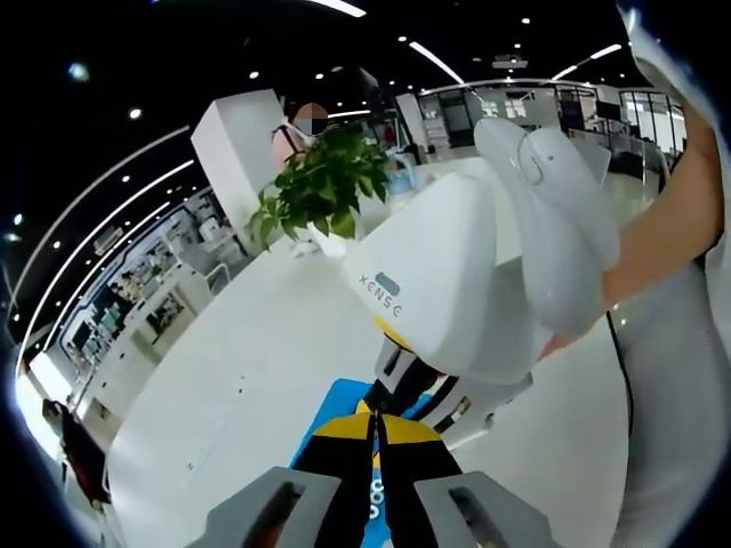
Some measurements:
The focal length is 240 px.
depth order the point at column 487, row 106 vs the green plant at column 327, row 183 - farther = point at column 487, row 106
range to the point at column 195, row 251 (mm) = 1916
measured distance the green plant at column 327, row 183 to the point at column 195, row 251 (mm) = 2271
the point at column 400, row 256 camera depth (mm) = 63
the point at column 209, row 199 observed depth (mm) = 3483
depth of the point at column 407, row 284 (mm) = 60
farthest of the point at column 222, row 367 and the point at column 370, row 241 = point at column 222, row 367
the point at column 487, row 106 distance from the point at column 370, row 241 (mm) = 5720
